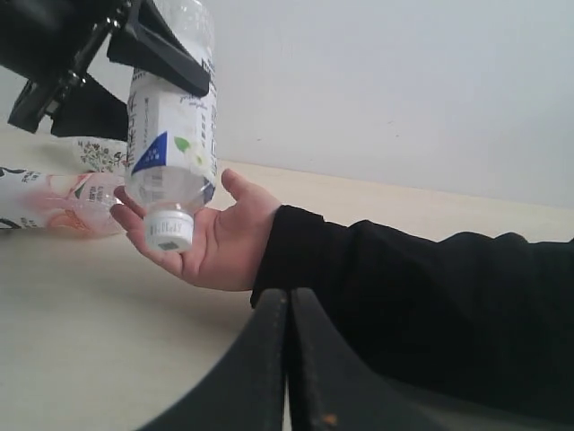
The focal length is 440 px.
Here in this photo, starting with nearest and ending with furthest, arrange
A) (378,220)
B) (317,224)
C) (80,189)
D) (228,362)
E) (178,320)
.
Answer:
1. (228,362)
2. (317,224)
3. (178,320)
4. (80,189)
5. (378,220)

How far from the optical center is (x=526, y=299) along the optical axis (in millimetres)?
265

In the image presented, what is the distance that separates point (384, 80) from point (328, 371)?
0.599 m

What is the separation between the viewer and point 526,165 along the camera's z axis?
0.659 meters

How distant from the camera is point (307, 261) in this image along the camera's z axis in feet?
0.995

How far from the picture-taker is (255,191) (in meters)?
0.340

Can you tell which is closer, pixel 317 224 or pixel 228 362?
pixel 228 362

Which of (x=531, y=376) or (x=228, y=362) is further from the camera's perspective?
(x=531, y=376)

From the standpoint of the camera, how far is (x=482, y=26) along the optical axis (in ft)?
1.888

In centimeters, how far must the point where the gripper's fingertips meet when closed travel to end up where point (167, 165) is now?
14.1

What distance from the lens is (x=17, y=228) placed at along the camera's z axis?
47.1 centimetres

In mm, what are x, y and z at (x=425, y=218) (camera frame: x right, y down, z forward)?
(192, 29, 608)

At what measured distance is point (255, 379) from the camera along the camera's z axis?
0.074m

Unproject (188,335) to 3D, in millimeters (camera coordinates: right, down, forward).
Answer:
(-82, 117, 377)

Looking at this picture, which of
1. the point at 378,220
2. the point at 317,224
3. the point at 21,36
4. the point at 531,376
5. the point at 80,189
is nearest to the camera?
the point at 21,36

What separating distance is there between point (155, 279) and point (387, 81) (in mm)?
414

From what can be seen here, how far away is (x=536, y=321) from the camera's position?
0.854 feet

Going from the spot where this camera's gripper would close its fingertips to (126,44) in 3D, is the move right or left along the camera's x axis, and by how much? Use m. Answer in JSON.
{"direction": "left", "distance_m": 0.081}

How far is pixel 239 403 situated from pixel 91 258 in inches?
17.11

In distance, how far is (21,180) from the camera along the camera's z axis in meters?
0.454

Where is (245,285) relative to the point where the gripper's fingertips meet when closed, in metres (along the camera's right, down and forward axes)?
(-0.031, 0.032, 0.205)

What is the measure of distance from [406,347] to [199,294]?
0.699 ft

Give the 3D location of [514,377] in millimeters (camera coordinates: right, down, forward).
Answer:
(136, 108, 266)

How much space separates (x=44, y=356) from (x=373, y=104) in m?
0.508

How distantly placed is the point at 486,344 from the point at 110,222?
1.224 feet

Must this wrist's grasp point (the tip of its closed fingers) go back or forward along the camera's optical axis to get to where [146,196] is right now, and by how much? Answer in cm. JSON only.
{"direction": "forward", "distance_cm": 12.3}
